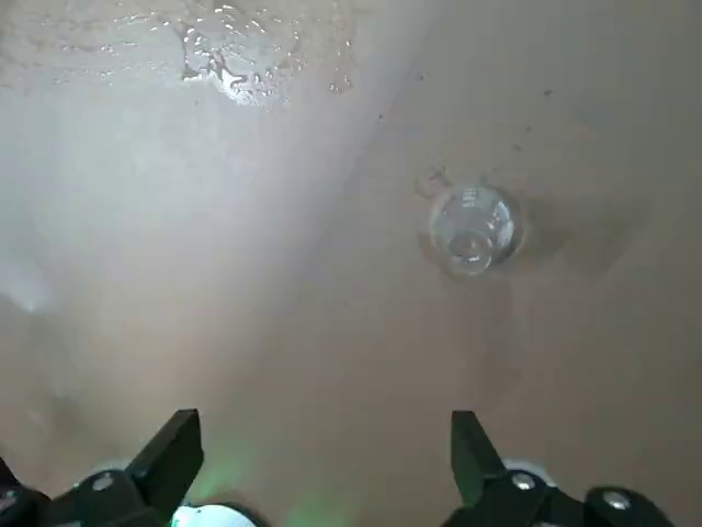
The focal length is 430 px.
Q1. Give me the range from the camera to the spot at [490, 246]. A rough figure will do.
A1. about 0.44 meters

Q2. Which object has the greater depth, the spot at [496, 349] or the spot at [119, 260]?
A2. the spot at [119, 260]

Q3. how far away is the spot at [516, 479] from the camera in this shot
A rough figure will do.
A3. about 0.10 meters

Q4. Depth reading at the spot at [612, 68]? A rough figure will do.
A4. about 0.38 meters

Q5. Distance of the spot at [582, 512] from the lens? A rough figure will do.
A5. about 0.09 meters

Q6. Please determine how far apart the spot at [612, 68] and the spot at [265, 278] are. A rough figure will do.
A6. about 0.42 meters

